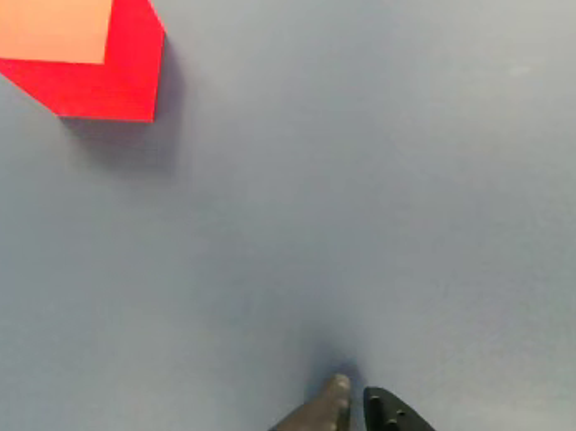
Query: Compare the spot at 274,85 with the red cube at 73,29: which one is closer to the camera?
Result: That's the red cube at 73,29.
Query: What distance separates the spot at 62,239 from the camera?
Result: The spot at 62,239 sits about 14.5 centimeters away.
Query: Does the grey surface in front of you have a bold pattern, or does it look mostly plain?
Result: The grey surface looks mostly plain, with no bold pattern.
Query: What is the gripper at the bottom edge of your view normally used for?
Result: It is normally used for grasping and holding objects.
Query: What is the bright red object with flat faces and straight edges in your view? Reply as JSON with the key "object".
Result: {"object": "block"}
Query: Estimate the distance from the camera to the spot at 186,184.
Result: It's roughly 14.7 centimeters from the lens.
